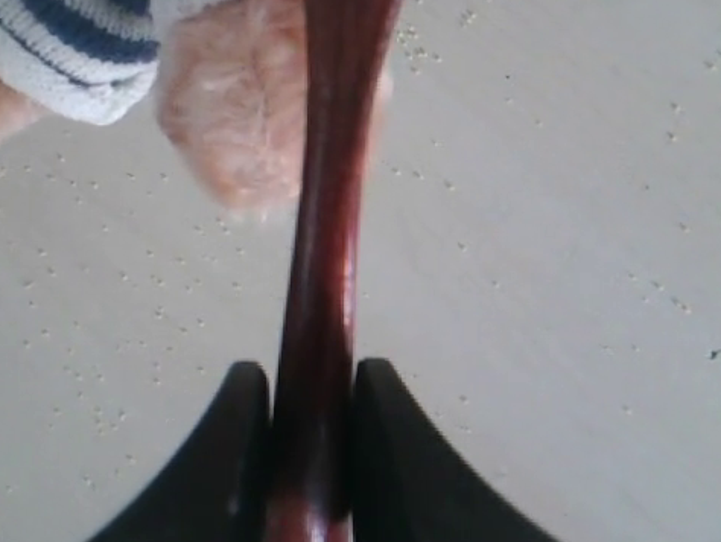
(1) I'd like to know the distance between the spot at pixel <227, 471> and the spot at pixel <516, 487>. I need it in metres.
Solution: ~0.224 m
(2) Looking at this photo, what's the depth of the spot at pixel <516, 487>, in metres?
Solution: ~0.290 m
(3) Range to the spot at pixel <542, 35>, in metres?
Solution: ~0.263 m
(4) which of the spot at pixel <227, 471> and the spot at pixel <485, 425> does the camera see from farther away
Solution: the spot at pixel <485, 425>
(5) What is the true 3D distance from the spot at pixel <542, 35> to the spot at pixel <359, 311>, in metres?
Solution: ~0.120 m
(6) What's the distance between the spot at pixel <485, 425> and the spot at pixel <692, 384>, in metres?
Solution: ~0.072 m
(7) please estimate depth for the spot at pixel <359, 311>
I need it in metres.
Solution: ~0.290 m
